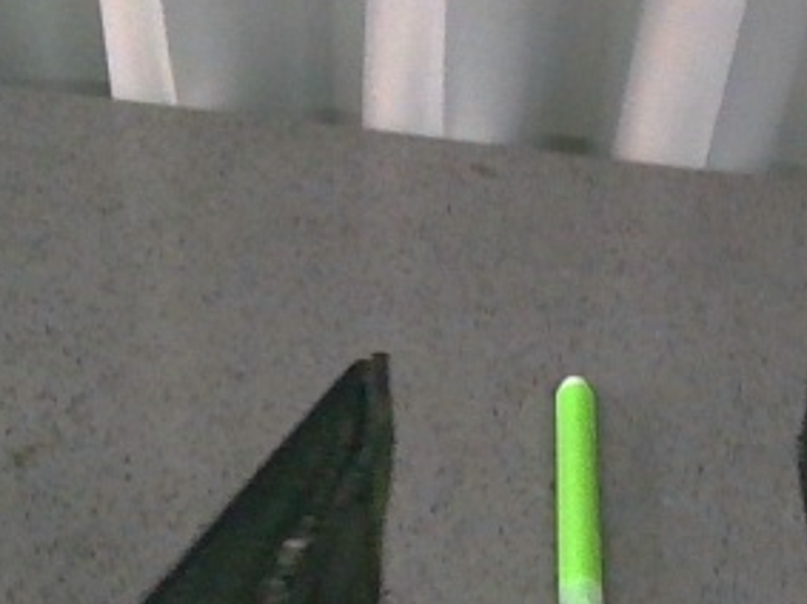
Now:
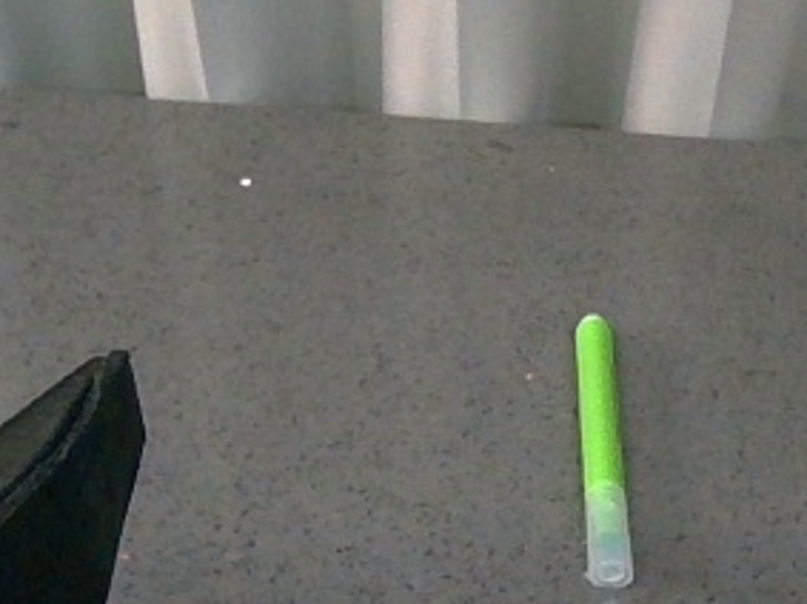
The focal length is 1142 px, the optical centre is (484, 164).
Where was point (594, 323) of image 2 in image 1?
[575, 387]
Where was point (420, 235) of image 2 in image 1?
[395, 271]
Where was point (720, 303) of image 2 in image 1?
[709, 363]
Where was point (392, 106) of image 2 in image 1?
[371, 120]
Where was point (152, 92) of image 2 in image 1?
[117, 91]
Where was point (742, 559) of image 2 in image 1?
out of view
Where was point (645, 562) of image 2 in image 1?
out of view
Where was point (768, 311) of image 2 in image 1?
[760, 375]
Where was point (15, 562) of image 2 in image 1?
on the gripper
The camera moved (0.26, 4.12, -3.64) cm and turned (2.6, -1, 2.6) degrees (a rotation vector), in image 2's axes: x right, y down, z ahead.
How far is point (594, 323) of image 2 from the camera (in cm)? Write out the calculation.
In image 1: (575, 387)
Lens distortion: small
Corrected for the turn = (575, 387) rotated by (-2.6, 1, -2.6) degrees = (607, 437)
Shift in y = 437 - 323 = 114 px
Pixels from centre = 437 - 164 = 273 px
Depth = (focal length * move down - pixels from centre * move ahead) / shift = (1142 * 4.12 - 273 * (-3.64)) / 114 = (4705.04 - (-993.72)) / 114 = 5698.76 / 114 = 50.0 cm
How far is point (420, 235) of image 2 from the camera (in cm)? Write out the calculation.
In image 1: (395, 271)
Lens distortion: small
Corrected for the turn = (395, 271) rotated by (-2.6, 1, -2.6) degrees = (421, 327)
Shift in y = 327 - 235 = 92 px
Pixels from centre = 327 - 164 = 163 px
Depth = (focal length * move down - pixels from centre * move ahead) / shift = (1142 * 4.12 - 163 * (-3.64)) / 92 = (4705.04 - (-593.32)) / 92 = 5298.36 / 92 = 57.6 cm
